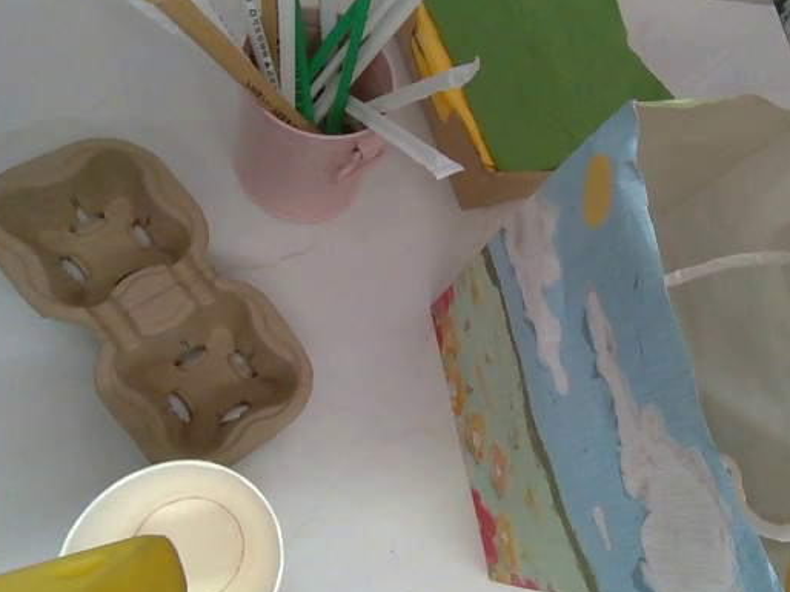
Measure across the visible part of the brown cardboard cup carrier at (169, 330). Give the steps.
Real span ≈ 21.1 cm
Opposite edges: (39, 156), (257, 447)
Span in pixels = sqrt((257 - 39)^2 + (447 - 156)^2) = 364 px
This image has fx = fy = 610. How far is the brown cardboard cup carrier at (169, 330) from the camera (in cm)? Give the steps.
Depth = focal length * real span / span in pixels = 610 * 21.1 / 364 = 35.4 cm
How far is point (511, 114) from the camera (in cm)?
48.5
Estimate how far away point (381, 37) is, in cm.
37.0
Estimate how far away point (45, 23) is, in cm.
41.8
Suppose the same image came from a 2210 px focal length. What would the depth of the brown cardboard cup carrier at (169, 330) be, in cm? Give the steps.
Depth = focal length * real span / span in pixels = 2210 * 21.1 / 364 = 128.1 cm
